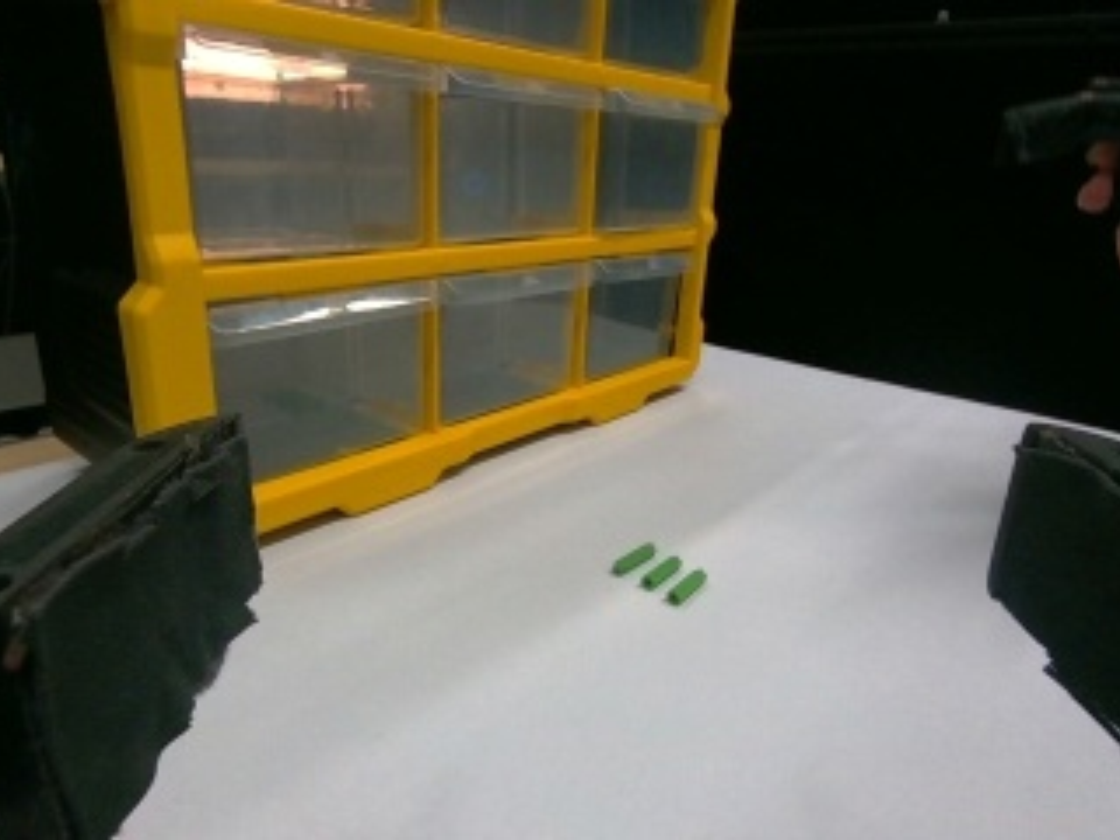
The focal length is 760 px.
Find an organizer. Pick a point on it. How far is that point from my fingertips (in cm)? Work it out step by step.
Where the fingertips would meet: pixel (617, 471), depth ~ 11.4 cm
Organizer: pixel (414, 169), depth ~ 35.3 cm
Forward = object depth - fingertip depth = 35.3 - 11.4 = 23.9 cm
Right of the fingertips ~ -7.4 cm
Down from the fingertips ~ -12.4 cm
Straight-line distance = sqrt(forward**2 + right**2 + down**2) = sqrt(23.9**2 + (-7.4)**2 + (-12.4)**2) = 27.9 cm
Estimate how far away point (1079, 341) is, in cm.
112.1
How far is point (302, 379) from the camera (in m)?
0.34
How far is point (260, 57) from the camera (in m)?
0.28
